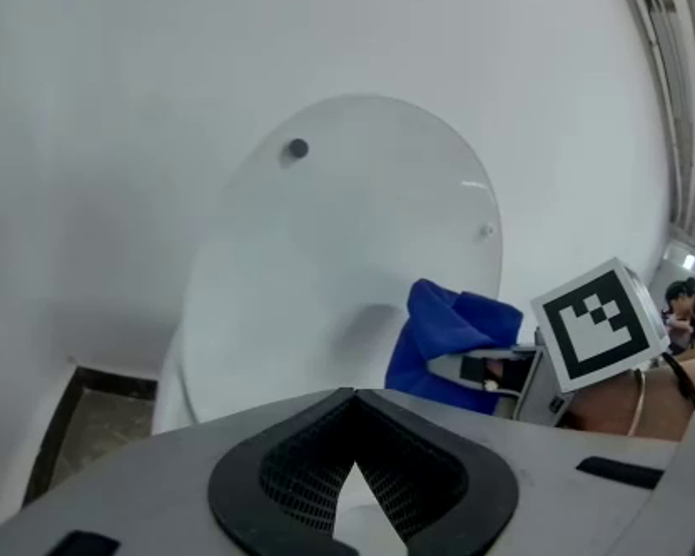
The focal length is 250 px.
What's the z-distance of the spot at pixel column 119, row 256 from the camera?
42.5 centimetres
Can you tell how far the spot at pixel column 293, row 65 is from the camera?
38.1 centimetres
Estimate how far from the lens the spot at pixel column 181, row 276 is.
48.7 centimetres
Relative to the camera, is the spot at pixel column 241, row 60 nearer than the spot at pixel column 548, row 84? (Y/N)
Y
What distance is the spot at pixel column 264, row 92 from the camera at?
39.0 centimetres
